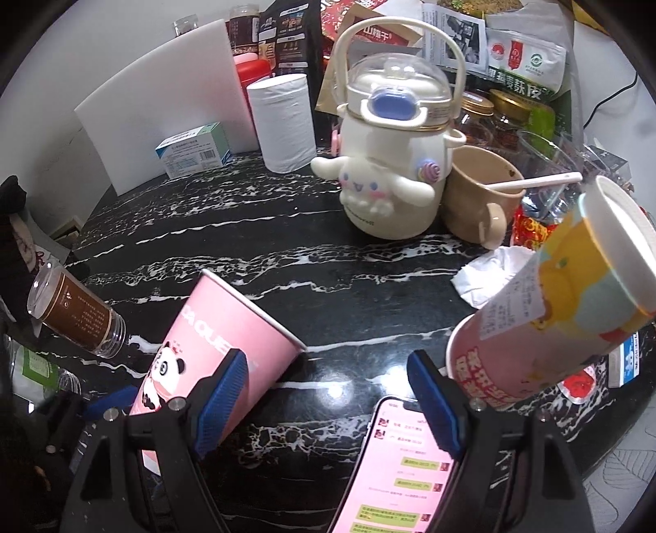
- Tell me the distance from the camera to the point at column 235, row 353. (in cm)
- around 11.2 cm
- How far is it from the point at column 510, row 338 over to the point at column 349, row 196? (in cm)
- around 15.4 cm
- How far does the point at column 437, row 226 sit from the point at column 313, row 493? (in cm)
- around 28.5 cm
